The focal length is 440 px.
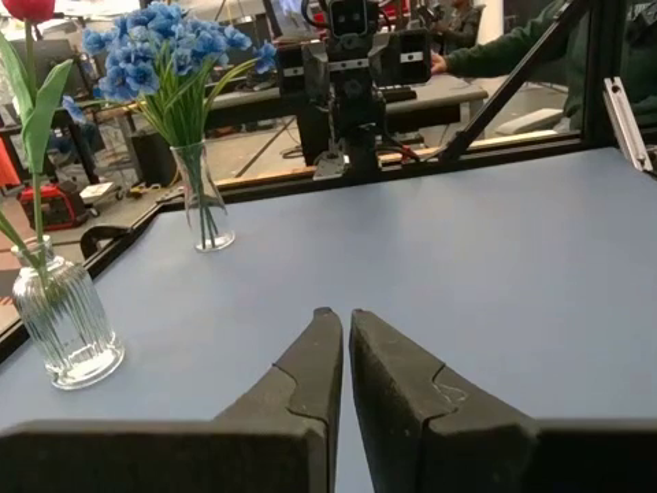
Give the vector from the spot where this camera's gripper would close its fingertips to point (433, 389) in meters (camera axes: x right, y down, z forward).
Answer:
(0.011, 0.001, -0.043)

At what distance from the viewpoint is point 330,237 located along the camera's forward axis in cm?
57.1

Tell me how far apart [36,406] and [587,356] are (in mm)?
427

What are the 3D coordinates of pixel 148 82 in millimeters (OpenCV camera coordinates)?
(-201, -182, 484)

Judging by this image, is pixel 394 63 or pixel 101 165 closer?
pixel 394 63

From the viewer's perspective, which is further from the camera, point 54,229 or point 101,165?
point 101,165

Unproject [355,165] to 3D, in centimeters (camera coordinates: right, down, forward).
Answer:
(4.3, -13.5, 74.3)

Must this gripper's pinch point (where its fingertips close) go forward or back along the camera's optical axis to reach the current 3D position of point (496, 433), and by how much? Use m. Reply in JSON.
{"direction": "back", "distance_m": 0.068}

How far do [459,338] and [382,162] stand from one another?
0.463 m

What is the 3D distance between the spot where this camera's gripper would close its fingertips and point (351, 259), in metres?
0.394

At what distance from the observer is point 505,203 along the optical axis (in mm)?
572

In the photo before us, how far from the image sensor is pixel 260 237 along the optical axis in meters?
0.612

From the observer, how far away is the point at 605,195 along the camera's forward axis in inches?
21.50

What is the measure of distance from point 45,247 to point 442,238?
395mm

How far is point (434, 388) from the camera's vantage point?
6.7 cm

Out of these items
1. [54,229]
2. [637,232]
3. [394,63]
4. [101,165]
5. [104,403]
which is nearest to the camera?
[104,403]

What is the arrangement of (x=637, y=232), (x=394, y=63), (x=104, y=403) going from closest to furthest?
1. (x=104, y=403)
2. (x=637, y=232)
3. (x=394, y=63)

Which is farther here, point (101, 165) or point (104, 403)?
point (101, 165)

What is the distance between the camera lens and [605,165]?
63.6cm

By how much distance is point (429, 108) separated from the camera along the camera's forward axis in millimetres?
1074

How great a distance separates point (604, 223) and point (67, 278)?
52.3 centimetres

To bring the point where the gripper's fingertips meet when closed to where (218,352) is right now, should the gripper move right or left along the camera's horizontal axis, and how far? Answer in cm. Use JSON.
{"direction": "left", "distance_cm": 10.1}

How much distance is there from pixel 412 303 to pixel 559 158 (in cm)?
44.4

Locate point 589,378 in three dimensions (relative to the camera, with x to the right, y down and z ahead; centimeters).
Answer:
(16.5, 8.4, 28.8)

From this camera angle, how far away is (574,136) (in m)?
0.734

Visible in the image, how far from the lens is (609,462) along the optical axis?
0.120ft

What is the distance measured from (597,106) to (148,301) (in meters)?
0.694
